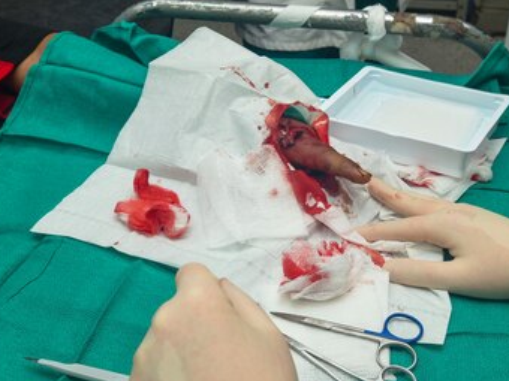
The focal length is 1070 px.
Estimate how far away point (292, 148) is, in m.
1.08
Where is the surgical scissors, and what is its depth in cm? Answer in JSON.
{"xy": [369, 333], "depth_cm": 92.7}
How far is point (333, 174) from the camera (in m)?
1.06
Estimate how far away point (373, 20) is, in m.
1.28
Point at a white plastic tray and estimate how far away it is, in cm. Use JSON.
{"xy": [415, 118], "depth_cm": 120.3}
